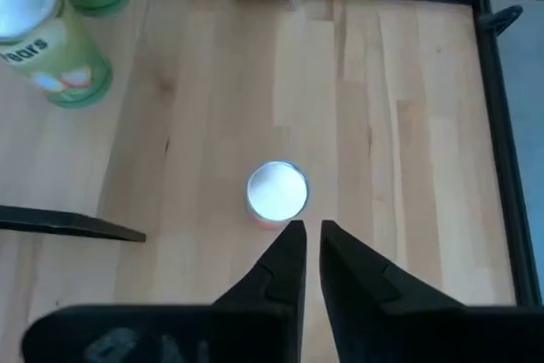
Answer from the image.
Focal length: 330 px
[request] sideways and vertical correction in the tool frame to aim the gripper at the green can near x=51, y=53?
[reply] Shift 17.4 centimetres left and 5.9 centimetres up.
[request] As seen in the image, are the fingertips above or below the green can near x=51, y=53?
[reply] The fingertips appear below the green can near x=51, y=53 in the image.
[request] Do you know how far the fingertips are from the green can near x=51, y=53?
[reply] 24.3 centimetres in a straight line.
